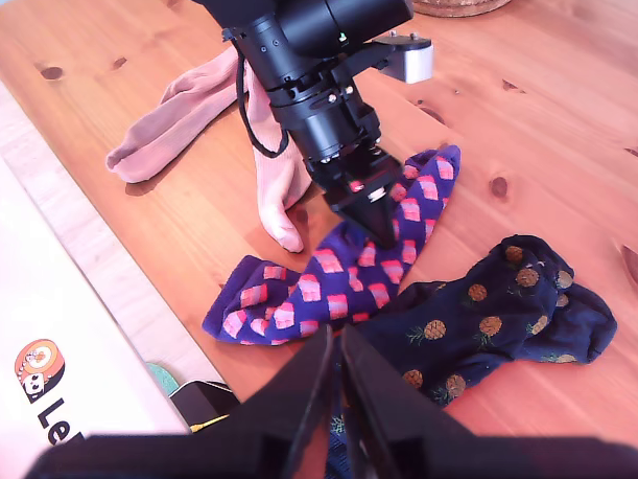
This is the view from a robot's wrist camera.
### Of the two, the point at (38, 443) and the point at (32, 172), which is closest to the camera?
point at (38, 443)

### Measure the straight-line distance from the point at (519, 358) to the point at (78, 415). I need it in m.
0.323

### Which lies at a shorter distance from the camera: the point at (78, 415) or the point at (4, 81)?
point at (78, 415)

### Which object lies further away from the lens, the point at (124, 167) or the point at (189, 413)?
point at (124, 167)

### How far away from the viewer does the point at (519, 358) sit? I need it in m.
0.343

